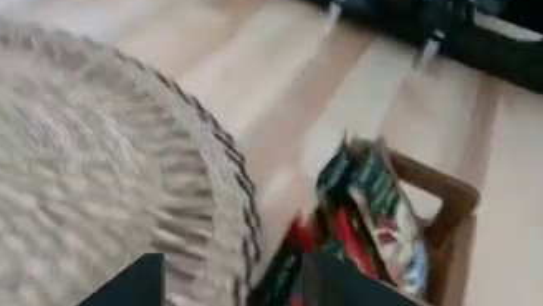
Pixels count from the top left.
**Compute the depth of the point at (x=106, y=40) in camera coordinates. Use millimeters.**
~450 millimeters.

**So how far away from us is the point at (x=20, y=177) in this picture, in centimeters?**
~29.1 centimeters.

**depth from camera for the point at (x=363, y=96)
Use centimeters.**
~50.0 centimeters.

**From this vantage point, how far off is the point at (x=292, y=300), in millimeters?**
~195 millimeters.

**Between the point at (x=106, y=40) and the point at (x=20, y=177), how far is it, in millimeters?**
~194 millimeters.

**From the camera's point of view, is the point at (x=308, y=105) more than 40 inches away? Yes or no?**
No.

